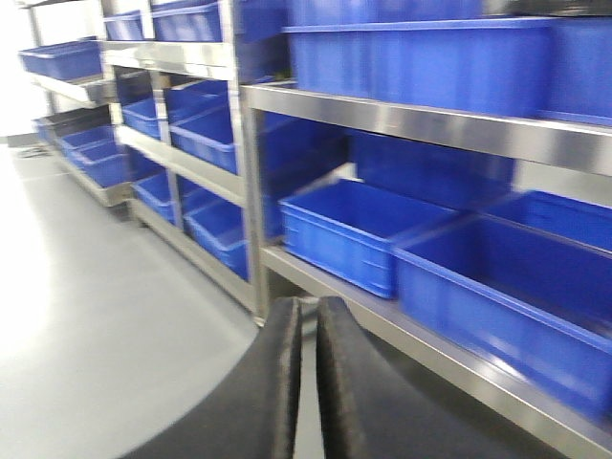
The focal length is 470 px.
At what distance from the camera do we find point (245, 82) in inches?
55.73

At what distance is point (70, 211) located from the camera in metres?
2.981

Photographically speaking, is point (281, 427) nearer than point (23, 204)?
Yes

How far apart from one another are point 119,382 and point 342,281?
0.802 m

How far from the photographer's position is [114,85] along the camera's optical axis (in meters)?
2.471

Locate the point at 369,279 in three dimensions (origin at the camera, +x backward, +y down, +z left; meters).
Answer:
(-1.226, 0.170, -0.168)

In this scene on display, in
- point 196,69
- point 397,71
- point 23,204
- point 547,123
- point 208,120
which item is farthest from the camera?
point 23,204

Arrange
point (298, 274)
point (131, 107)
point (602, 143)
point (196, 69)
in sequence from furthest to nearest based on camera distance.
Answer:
point (131, 107), point (196, 69), point (298, 274), point (602, 143)

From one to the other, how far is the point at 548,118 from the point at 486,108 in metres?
0.114

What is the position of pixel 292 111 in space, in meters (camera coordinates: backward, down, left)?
(-1.196, -0.259, 0.031)

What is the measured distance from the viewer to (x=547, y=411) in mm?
830

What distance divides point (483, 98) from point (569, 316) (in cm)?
59.2

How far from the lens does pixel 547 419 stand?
823 millimetres

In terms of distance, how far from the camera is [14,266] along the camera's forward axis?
7.622 feet

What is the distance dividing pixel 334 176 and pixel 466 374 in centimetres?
94.0

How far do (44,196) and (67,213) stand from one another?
456 mm

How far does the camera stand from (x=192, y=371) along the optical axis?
1544 mm

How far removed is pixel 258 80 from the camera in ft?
4.737

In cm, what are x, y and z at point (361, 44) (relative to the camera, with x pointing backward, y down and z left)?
(-113.2, -40.3, -13.6)

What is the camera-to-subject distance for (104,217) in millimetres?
2868

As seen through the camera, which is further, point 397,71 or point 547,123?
point 397,71

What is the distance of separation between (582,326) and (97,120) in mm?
3324
